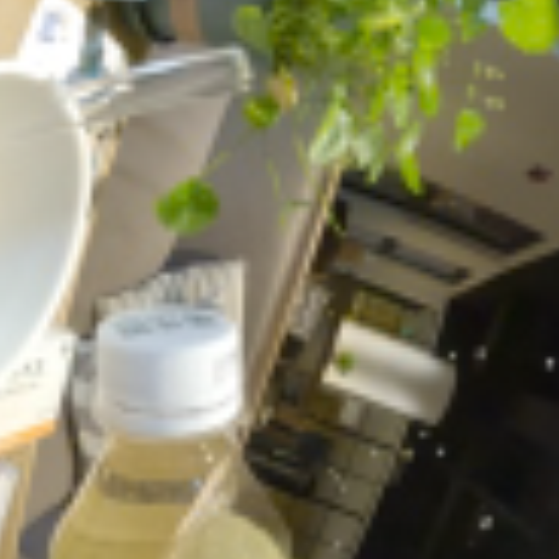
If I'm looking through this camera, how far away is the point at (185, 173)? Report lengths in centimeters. ~121.6 centimeters
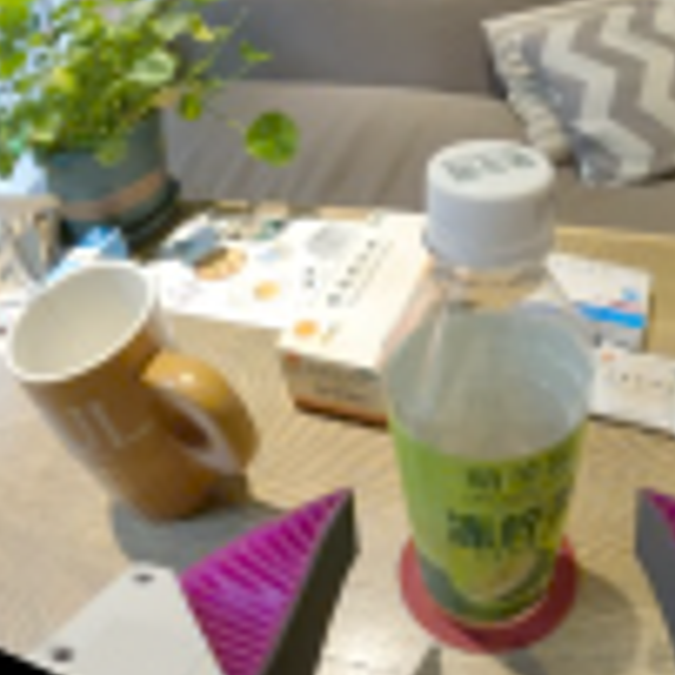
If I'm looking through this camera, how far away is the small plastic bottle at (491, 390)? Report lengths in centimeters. ~13.1 centimeters
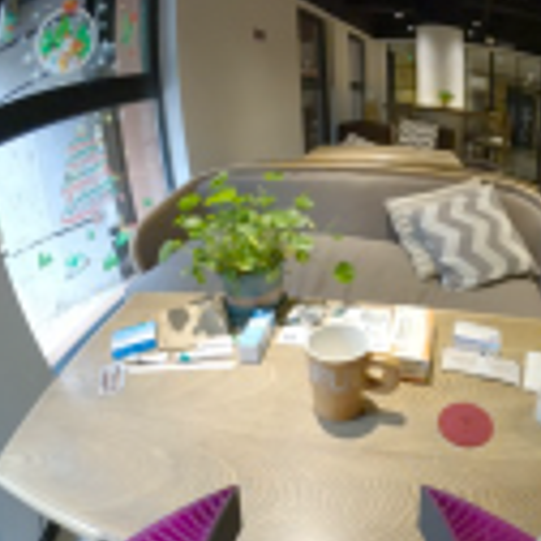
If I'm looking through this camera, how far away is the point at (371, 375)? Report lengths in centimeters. ~50.2 centimeters
